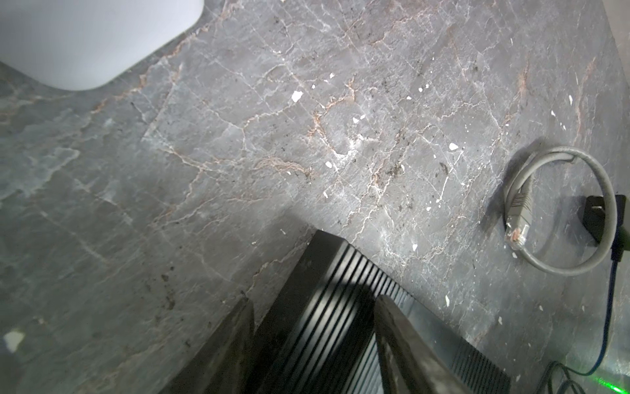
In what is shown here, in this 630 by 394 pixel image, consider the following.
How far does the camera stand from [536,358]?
0.184 meters

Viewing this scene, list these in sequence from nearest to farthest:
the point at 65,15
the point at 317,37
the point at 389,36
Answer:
the point at 65,15
the point at 317,37
the point at 389,36

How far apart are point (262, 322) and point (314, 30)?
0.476 ft

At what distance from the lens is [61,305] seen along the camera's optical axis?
78mm

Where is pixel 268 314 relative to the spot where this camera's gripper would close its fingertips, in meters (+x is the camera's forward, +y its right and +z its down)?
(0.009, -0.021, 0.005)

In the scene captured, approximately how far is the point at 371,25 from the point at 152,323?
0.187m

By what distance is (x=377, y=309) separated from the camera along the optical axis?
0.282ft

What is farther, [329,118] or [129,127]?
[329,118]

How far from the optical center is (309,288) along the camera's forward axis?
0.089 m

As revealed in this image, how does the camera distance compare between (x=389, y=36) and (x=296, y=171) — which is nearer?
(x=296, y=171)

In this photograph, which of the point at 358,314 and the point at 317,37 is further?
the point at 317,37

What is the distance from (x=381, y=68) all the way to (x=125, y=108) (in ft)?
0.452

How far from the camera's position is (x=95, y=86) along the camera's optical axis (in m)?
0.085

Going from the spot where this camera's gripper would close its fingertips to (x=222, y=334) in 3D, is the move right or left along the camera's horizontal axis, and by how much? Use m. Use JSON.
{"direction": "left", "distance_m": 0.031}

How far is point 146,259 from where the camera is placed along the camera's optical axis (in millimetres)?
89

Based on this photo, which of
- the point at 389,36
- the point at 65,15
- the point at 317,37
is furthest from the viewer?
the point at 389,36

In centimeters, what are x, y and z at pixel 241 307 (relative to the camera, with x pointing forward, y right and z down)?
(8.8, -2.9, 4.5)

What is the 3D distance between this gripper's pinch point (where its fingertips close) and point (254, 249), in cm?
3.8

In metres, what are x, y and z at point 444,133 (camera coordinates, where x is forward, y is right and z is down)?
(0.161, 0.095, -0.036)

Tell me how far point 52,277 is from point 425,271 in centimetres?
18.0

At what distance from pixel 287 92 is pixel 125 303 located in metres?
0.111

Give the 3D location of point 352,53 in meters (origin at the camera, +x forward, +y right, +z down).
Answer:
(0.134, 0.023, -0.076)

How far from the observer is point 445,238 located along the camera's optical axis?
0.154 meters

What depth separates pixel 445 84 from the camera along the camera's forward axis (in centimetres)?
16.5

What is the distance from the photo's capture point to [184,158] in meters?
0.096

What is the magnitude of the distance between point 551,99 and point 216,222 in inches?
13.00

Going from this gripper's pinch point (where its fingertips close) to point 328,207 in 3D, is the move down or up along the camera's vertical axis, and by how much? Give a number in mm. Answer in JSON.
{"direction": "up", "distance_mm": 40}
